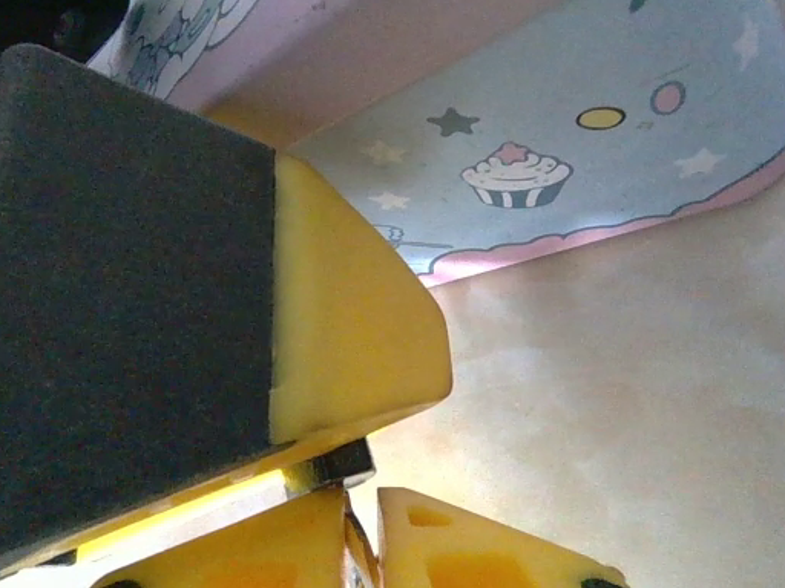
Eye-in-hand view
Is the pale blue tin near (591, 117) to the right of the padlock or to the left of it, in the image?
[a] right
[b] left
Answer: a
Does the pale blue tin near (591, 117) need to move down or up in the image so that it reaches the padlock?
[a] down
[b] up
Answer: a
